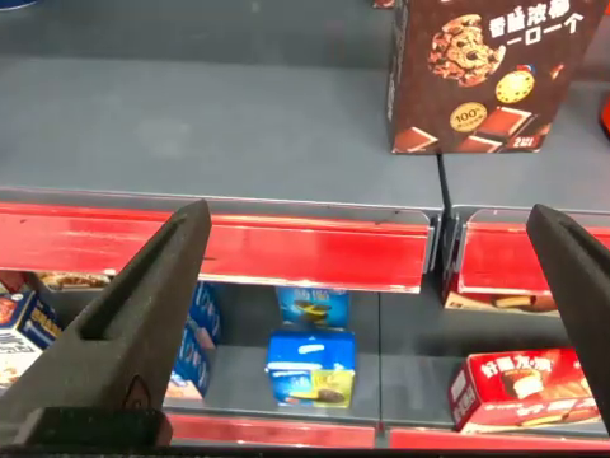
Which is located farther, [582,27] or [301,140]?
[301,140]

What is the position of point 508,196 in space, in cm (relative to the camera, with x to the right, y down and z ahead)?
(11.3, -1.8, 22.0)

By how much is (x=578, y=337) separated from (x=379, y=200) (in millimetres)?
139

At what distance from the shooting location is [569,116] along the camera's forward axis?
0.856 ft

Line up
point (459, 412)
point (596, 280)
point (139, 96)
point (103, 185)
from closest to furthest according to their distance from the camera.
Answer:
point (596, 280), point (103, 185), point (139, 96), point (459, 412)

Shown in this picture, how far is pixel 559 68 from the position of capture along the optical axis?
0.20m

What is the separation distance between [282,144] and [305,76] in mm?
78

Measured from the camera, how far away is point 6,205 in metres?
0.24

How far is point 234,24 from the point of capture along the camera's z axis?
0.37 metres

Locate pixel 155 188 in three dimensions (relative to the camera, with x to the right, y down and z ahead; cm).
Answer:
(-8.3, -2.3, 24.1)

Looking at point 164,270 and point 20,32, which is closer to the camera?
point 164,270

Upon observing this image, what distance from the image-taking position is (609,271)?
90mm

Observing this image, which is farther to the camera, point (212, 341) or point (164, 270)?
point (212, 341)

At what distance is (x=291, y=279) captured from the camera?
239 millimetres

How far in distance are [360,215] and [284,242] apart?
1.73 inches

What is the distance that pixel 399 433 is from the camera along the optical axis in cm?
54.1

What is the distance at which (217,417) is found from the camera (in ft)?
1.87

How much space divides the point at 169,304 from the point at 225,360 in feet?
1.81

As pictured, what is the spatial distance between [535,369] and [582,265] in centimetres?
44.3

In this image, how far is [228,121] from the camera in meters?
0.28

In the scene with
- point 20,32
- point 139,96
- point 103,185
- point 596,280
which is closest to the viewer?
point 596,280

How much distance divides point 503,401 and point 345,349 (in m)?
0.19

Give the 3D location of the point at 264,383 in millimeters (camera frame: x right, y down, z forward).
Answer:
(-55, 217, 589)
